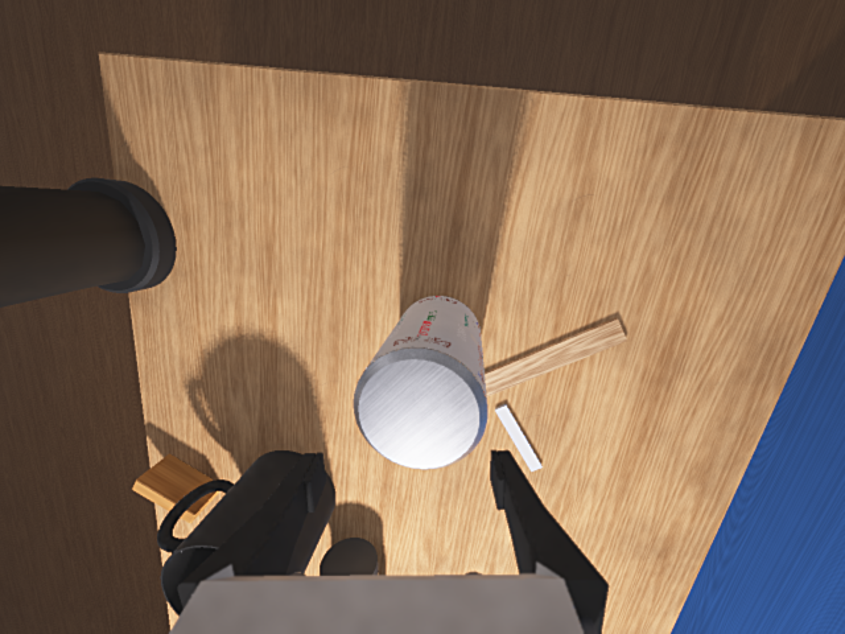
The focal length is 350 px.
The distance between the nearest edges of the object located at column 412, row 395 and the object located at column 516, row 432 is 46 mm.
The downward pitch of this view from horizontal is 73 deg.
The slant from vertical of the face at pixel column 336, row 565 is 0 deg.
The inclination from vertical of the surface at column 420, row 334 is 0 deg.
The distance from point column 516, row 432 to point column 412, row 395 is 165 mm.
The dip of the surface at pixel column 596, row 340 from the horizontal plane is 0 deg.
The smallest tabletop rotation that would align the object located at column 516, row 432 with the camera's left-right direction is 59 deg.
